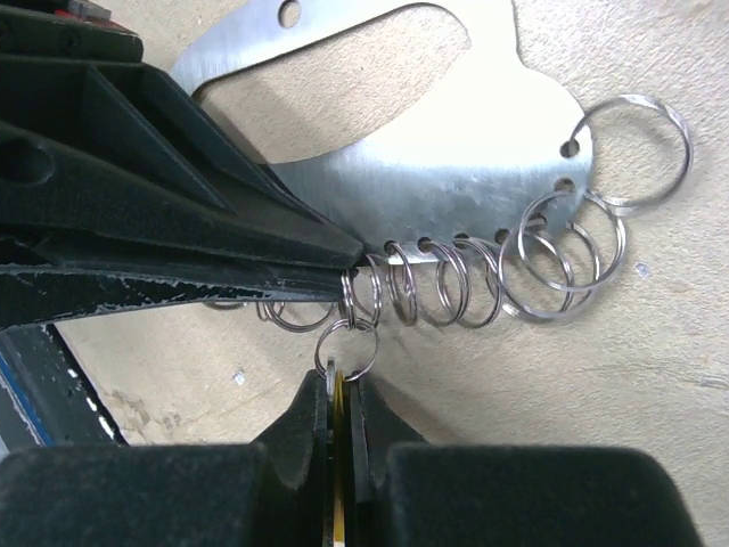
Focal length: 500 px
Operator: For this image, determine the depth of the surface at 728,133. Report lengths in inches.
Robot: approximately 3.9 in
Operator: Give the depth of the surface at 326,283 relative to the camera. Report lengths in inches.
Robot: approximately 5.2 in
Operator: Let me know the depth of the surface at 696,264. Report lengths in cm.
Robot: approximately 10.6 cm
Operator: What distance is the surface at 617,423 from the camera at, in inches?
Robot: approximately 4.7 in
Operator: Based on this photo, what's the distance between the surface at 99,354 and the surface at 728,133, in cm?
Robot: approximately 25.5 cm
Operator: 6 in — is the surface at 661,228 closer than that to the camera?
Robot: yes
